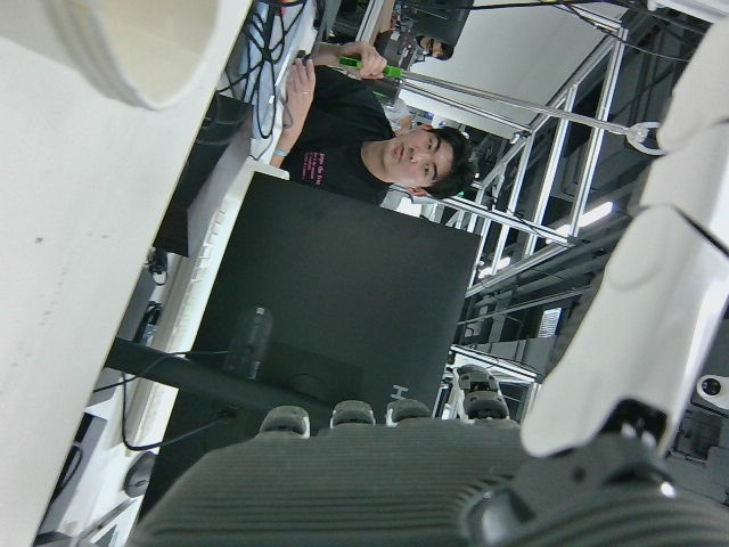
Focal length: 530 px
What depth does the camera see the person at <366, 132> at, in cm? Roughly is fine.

150

